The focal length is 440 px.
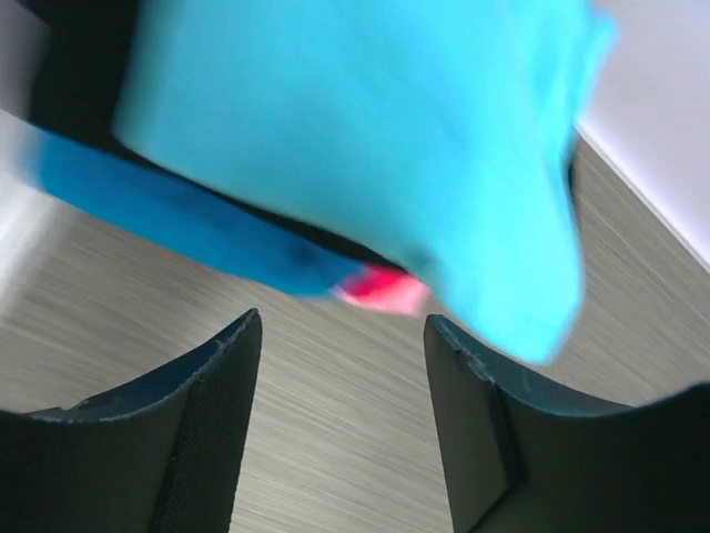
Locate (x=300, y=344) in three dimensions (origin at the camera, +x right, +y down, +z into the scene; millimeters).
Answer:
(-39, 53, 307)

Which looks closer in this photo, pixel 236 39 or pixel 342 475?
pixel 236 39

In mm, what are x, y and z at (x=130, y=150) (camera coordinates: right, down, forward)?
(-97, -51, 186)

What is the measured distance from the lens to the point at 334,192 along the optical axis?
0.162 meters

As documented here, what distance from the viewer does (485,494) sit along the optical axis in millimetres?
88

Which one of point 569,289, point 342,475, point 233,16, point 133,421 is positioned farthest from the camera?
point 342,475

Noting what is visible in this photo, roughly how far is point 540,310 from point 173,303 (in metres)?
0.215

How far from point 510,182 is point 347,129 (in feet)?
0.219

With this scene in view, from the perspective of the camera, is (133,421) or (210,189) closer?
(133,421)

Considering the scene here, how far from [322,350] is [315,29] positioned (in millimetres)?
215

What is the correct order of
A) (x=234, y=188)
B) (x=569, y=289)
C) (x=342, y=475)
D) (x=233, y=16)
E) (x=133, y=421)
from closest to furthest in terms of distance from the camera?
(x=133, y=421) → (x=233, y=16) → (x=234, y=188) → (x=569, y=289) → (x=342, y=475)

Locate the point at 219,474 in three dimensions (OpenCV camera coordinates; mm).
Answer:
(-32, 48, 100)

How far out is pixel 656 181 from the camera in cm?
39.2

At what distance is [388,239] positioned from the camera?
16.5cm

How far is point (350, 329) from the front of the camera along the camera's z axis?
31.9 centimetres

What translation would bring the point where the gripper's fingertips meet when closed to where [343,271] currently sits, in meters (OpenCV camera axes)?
(-0.003, -0.017, 0.056)

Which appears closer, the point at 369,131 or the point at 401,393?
the point at 369,131

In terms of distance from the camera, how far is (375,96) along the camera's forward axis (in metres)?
0.155

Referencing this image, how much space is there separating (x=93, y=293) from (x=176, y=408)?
0.225m

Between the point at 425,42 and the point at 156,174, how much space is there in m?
0.138

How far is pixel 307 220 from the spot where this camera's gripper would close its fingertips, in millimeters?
48

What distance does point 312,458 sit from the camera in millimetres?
317

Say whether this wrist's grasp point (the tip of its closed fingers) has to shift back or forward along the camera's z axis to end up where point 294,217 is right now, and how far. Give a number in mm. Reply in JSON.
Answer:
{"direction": "forward", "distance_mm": 27}

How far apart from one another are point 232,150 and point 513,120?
0.358ft

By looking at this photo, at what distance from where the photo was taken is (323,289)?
212mm

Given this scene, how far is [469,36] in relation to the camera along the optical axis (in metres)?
0.158

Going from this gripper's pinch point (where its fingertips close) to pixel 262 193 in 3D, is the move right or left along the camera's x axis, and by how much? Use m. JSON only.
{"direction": "left", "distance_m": 0.033}
